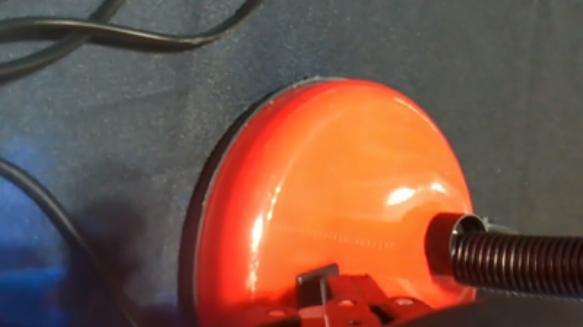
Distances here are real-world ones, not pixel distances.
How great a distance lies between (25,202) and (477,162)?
0.233 metres

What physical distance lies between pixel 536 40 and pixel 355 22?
0.508 feet

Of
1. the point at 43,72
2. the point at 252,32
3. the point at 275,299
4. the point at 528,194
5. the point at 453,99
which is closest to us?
the point at 43,72

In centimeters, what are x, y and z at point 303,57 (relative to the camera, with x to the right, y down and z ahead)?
(0.5, -4.1, 25.6)

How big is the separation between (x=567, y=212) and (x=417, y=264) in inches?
7.57

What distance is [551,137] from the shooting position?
0.398m

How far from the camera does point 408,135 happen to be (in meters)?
0.258

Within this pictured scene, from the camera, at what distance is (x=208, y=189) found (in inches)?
8.58

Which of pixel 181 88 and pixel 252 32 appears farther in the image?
pixel 252 32

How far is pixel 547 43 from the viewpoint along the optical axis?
39.3 cm

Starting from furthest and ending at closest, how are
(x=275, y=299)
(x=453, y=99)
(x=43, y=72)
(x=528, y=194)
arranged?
1. (x=528, y=194)
2. (x=453, y=99)
3. (x=275, y=299)
4. (x=43, y=72)

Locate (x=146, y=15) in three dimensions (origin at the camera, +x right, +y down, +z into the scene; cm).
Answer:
(-4.6, -4.8, 20.7)

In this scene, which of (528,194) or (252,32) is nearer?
(252,32)

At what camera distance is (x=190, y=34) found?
21.9 centimetres

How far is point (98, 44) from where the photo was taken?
7.70 inches

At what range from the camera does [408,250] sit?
0.256 metres

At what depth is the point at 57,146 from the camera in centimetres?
18.7

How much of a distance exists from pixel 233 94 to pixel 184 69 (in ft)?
0.072

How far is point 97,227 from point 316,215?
72mm

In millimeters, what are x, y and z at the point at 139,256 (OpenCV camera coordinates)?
(-48, 29, 206)

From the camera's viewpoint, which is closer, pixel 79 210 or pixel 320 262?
pixel 79 210

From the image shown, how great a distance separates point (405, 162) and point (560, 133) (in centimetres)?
18.8

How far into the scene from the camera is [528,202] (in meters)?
0.379
